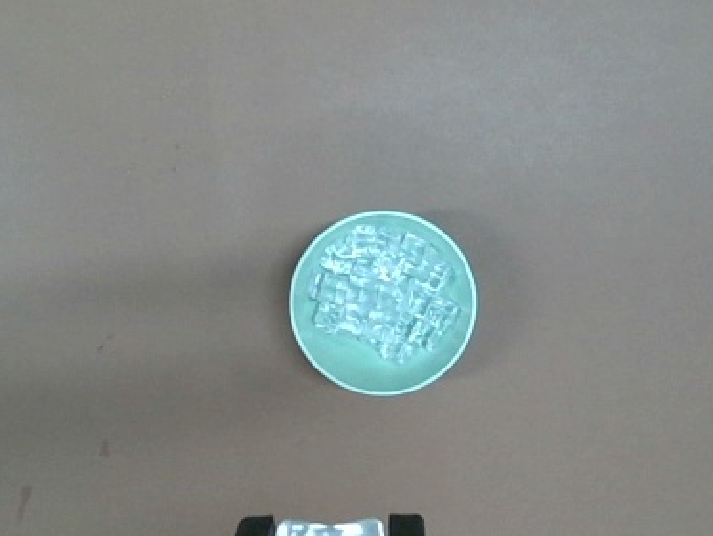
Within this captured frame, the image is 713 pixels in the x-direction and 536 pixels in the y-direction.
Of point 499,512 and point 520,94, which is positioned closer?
point 520,94

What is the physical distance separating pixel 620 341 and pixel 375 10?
320mm

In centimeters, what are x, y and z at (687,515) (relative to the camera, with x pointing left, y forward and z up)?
(-27.6, 60.2, -20.7)

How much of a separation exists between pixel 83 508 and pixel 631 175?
0.52 meters

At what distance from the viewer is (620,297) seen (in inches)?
22.81

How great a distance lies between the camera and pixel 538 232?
57.4cm

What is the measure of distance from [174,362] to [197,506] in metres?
0.12

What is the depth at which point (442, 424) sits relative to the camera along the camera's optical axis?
1.958 feet

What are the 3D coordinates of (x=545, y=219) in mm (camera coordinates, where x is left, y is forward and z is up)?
(-148, 573, 38)

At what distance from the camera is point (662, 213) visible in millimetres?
570

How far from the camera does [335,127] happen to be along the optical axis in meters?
0.57

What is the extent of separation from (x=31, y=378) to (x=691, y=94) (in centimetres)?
56.5

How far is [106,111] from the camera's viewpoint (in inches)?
22.56

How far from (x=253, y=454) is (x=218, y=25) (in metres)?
0.34

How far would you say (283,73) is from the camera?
56.5 cm

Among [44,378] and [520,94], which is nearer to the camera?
[520,94]

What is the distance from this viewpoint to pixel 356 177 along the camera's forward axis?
57.3 cm

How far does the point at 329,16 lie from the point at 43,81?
0.22 meters

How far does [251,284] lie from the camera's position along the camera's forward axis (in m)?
0.59

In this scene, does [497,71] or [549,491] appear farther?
[549,491]

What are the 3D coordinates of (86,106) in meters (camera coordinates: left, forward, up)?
(0.205, 0.573, 0.123)
